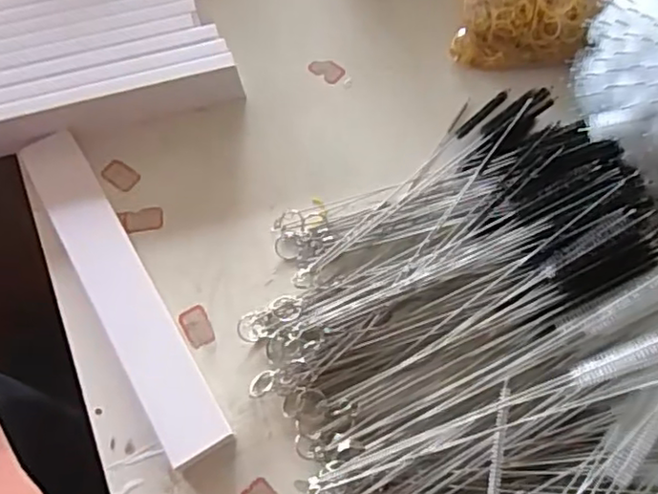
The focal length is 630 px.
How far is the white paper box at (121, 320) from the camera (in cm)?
54.7
